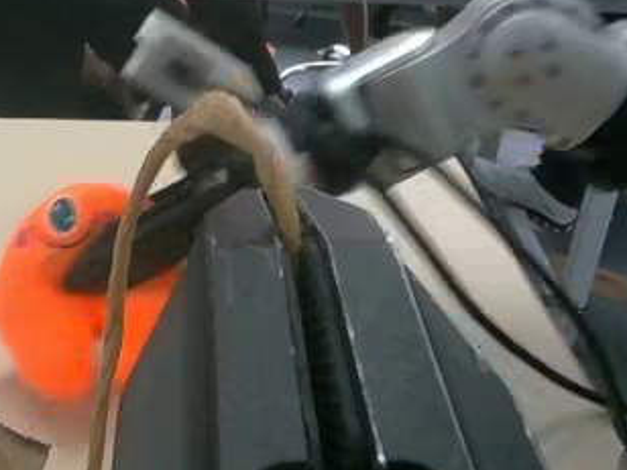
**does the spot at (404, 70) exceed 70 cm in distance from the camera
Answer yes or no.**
No

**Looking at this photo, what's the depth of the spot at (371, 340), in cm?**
Its depth is about 6.9 cm.

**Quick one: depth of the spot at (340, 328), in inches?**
I'd estimate 2.8 in.

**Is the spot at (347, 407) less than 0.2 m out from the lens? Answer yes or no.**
Yes

